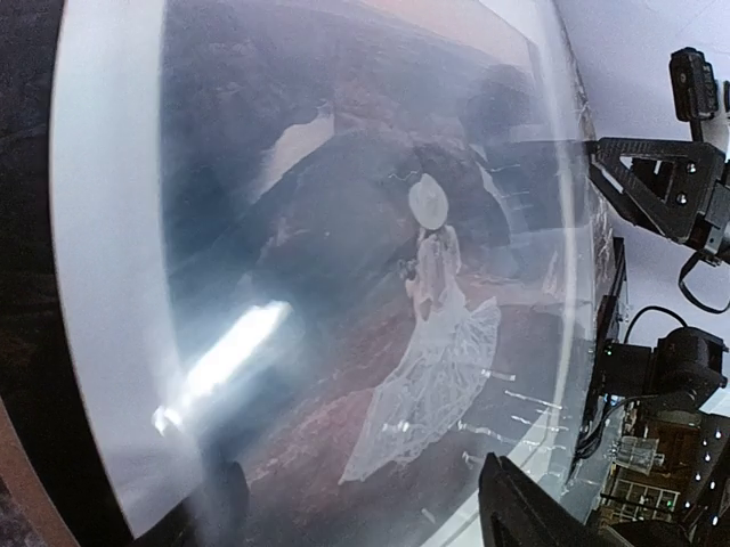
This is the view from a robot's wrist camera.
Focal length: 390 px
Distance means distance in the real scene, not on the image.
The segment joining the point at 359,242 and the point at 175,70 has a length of 3.0 inches.
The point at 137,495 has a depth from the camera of 3.1 inches.
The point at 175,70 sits 3.2 inches from the camera.
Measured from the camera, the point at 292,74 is 4.1 inches away.
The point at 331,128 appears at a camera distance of 4.6 inches.
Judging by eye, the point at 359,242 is 5.0 inches from the camera.
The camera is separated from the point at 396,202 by 5.5 inches.
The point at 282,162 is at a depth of 4.2 inches.
